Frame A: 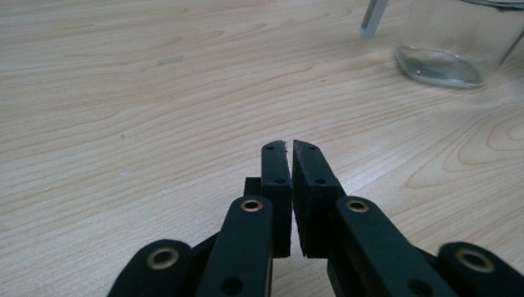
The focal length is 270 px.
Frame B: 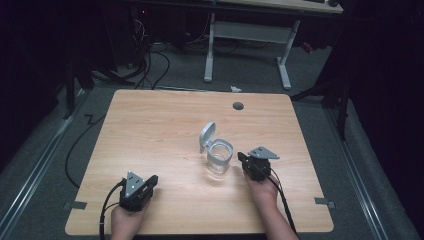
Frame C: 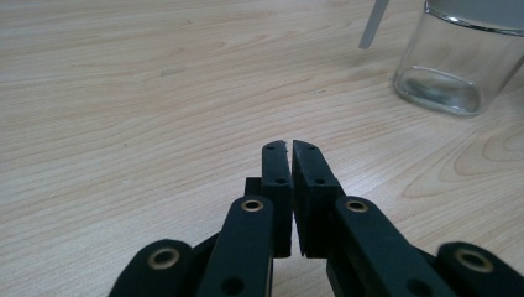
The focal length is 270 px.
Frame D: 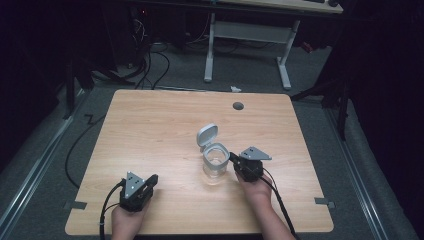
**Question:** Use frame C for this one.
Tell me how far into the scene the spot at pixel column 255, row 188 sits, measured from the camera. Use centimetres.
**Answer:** around 9.6 cm

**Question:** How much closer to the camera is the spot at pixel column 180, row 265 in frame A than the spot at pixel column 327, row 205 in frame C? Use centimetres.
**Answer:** 2.5 cm

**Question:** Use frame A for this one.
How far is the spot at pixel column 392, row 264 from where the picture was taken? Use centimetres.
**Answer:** around 5.2 cm

